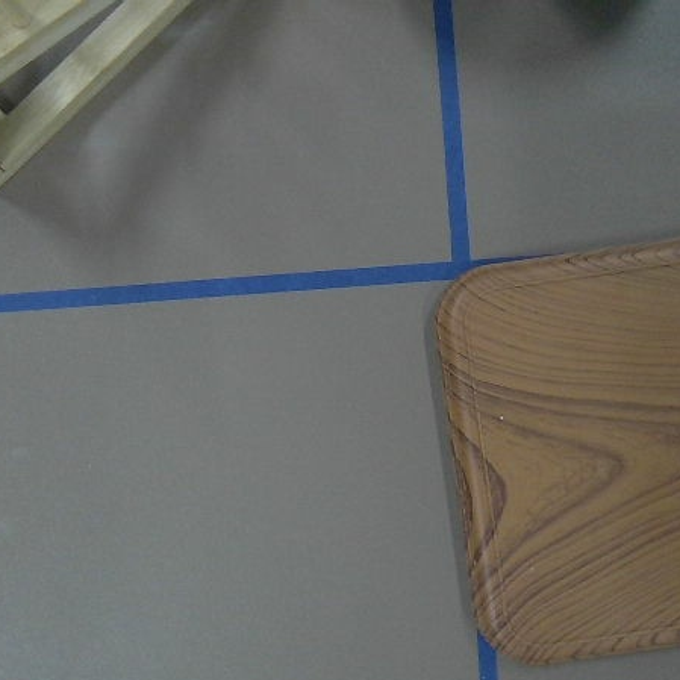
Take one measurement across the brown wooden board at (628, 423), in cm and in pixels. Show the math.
Real span: about 21.3 cm
Edge pixels: (605, 250), (658, 645)
Apparent span = sqrt((658 - 605)^2 + (645 - 250)^2) = 399 px
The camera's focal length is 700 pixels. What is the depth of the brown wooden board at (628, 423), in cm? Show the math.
Depth = focal length * real span / apparent span = 700 * 21.3 / 399 = 37.4 cm
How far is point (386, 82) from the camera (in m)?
0.389
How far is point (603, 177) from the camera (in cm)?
38.6
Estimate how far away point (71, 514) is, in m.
0.393
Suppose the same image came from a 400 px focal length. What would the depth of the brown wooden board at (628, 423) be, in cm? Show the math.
Depth = focal length * real span / apparent span = 400 * 21.3 / 399 = 21.4 cm
